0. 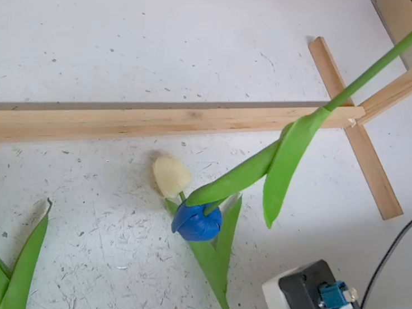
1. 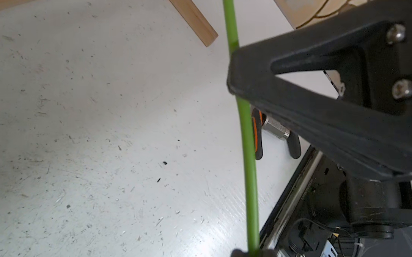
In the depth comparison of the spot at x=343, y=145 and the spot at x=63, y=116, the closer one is the spot at x=343, y=145.
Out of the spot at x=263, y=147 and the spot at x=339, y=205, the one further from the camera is the spot at x=263, y=147.
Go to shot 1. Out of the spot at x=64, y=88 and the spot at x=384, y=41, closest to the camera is the spot at x=384, y=41.
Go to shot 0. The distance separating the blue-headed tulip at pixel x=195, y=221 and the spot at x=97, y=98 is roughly 7.5in.
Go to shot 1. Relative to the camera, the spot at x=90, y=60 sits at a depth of 12.3in.
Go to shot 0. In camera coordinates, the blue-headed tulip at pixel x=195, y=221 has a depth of 11.8in.
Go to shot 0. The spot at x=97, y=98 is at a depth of 16.0in.
